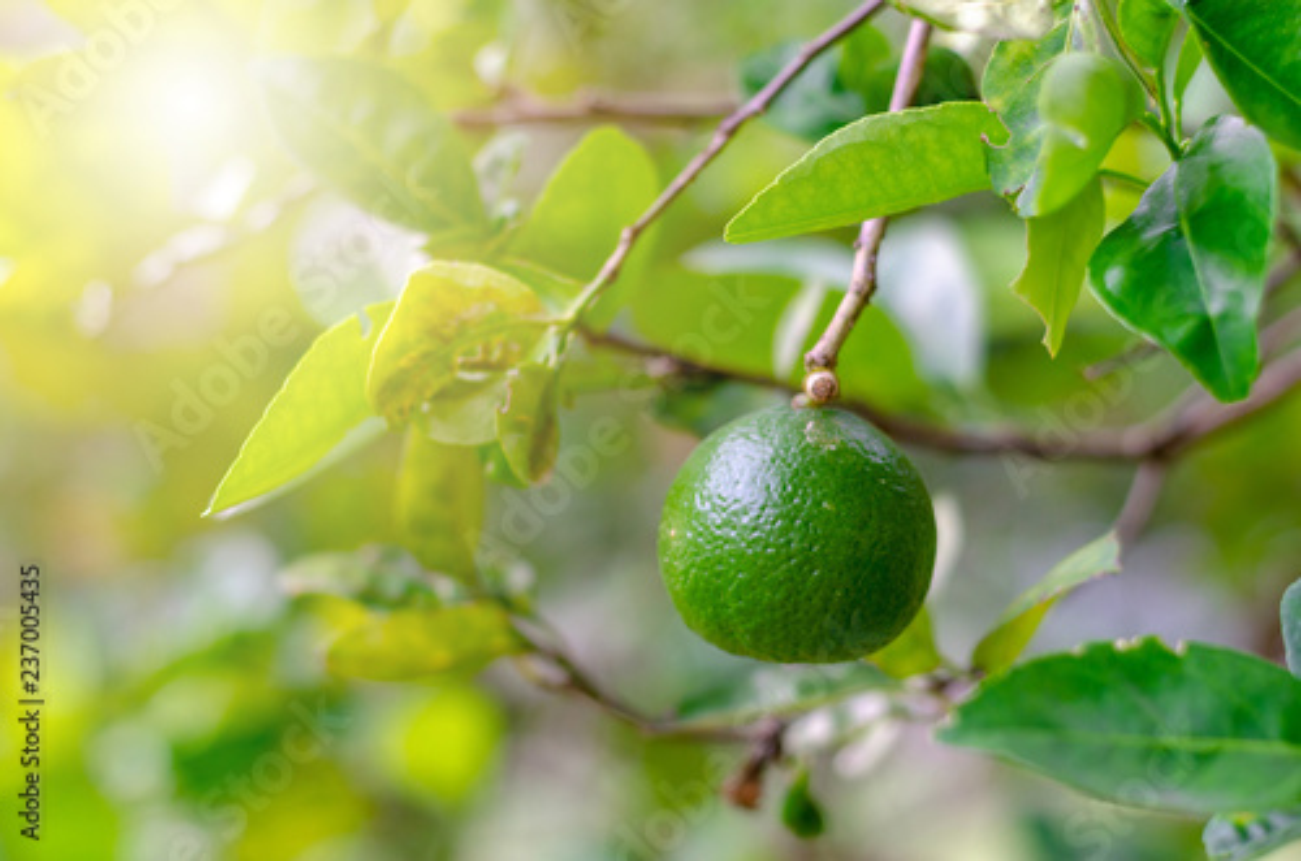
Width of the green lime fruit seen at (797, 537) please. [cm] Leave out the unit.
5.2
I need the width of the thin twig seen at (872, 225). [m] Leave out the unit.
0.004
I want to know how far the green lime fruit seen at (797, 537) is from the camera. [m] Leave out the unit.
0.331
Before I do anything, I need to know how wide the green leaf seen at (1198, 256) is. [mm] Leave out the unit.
28
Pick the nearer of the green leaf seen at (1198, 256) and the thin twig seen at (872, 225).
green leaf
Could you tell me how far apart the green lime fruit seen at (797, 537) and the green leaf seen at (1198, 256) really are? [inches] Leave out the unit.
3.5
